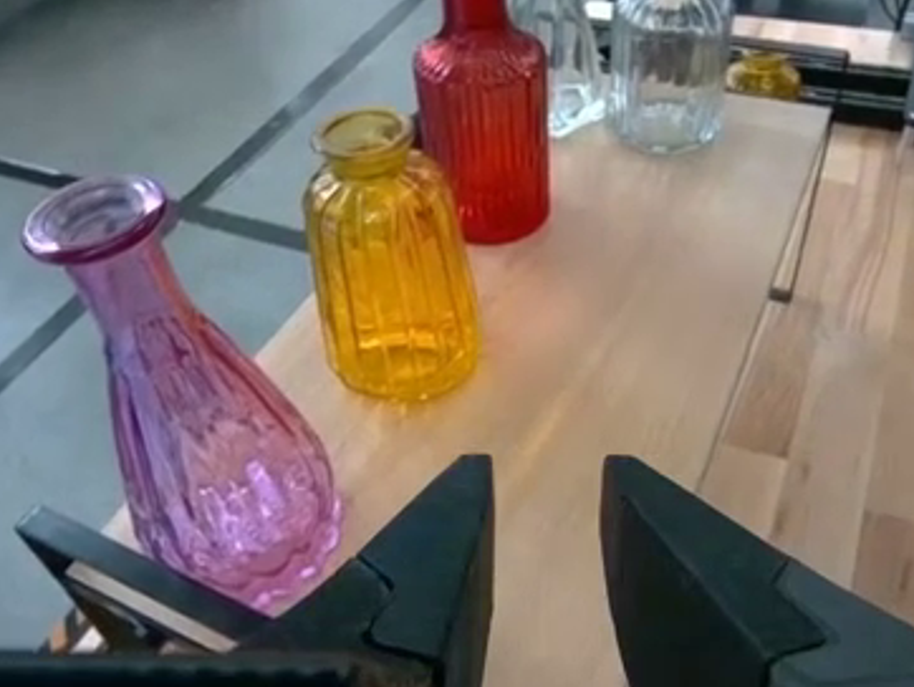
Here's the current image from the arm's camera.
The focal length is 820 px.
### Would the amber-yellow vase near [395, 296] have to move rightward in the image to sit directly above or below the pink vase near [220, 455]?
No.

### In a mirror-image copy of this photo, is the pink vase near [220, 455] to the right or left of the amber-yellow vase near [395, 296]?
Right.

